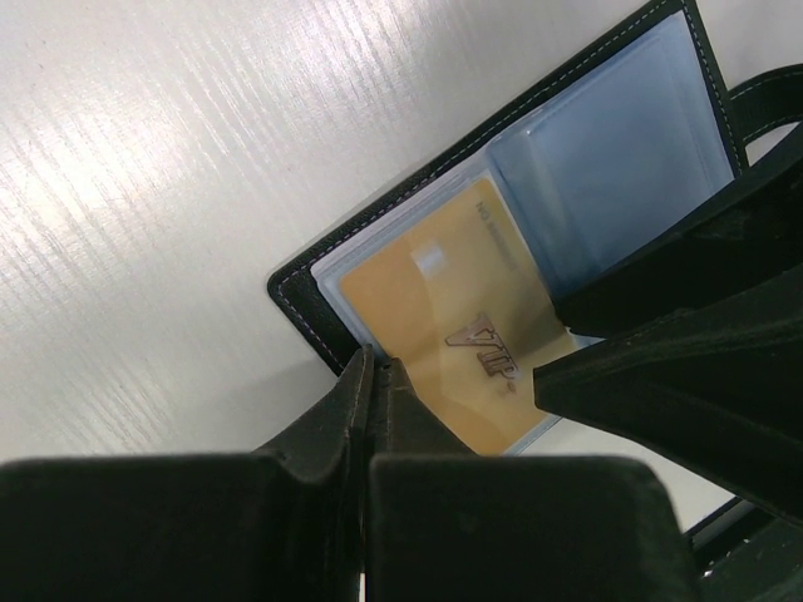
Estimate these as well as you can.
Query: Can you tell how far the gold card at (x=453, y=297) is from the camera?
Result: I'd estimate 5.9 in.
Query: By how much, and which way, is the gold card at (x=453, y=297) off to the side of the gripper?
Result: About 0.8 in to the right.
